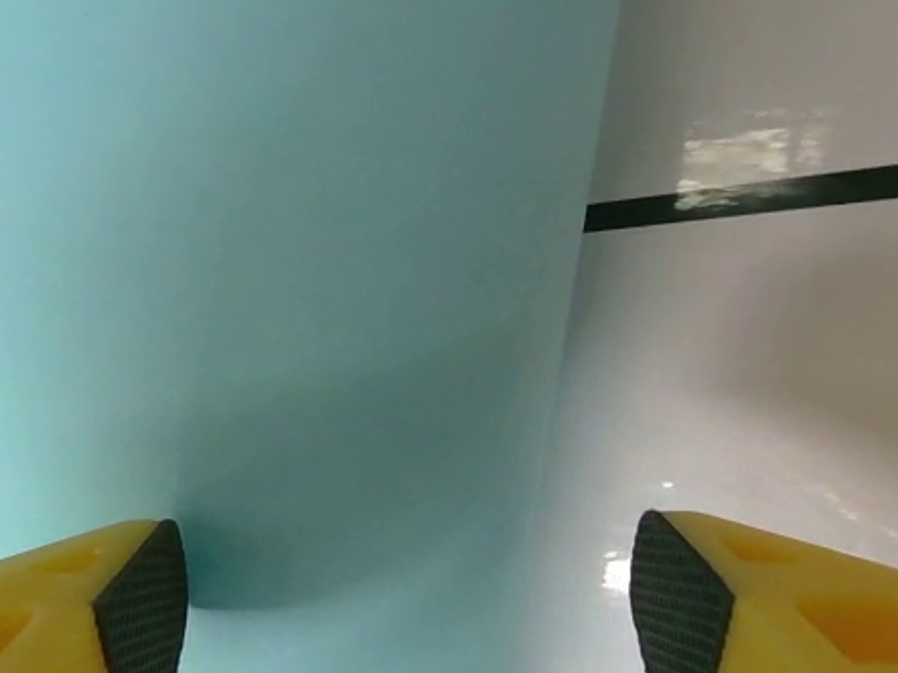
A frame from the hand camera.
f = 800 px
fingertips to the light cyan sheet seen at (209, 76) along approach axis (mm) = 12
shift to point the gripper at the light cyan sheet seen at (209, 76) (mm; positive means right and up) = [-20, 53]
